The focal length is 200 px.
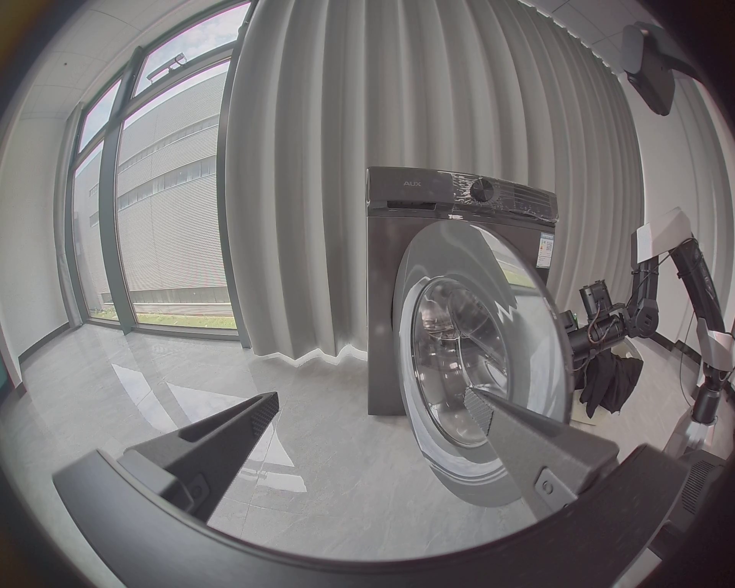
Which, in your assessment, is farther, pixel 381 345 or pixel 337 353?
pixel 337 353

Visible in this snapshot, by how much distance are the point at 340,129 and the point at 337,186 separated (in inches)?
10.24

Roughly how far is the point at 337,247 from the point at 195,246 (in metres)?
1.01

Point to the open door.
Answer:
(476, 336)

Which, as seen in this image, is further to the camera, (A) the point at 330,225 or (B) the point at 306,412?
(A) the point at 330,225

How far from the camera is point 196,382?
2.621 feet

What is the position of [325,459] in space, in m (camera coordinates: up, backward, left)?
(-0.548, -0.532, 0.137)

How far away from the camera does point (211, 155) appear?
83.7 cm

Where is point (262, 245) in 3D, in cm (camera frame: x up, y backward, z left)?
(23.0, -86.8, 50.0)

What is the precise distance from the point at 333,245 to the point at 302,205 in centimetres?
23.6

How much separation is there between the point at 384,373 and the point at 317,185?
0.78m

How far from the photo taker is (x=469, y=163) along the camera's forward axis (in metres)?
0.80

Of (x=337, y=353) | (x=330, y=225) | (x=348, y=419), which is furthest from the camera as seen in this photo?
(x=337, y=353)

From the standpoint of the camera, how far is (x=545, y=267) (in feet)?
1.62

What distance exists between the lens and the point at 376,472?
49.0 centimetres

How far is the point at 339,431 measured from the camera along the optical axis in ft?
2.10

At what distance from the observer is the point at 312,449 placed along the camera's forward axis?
1.852 ft

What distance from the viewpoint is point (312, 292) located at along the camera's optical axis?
960mm
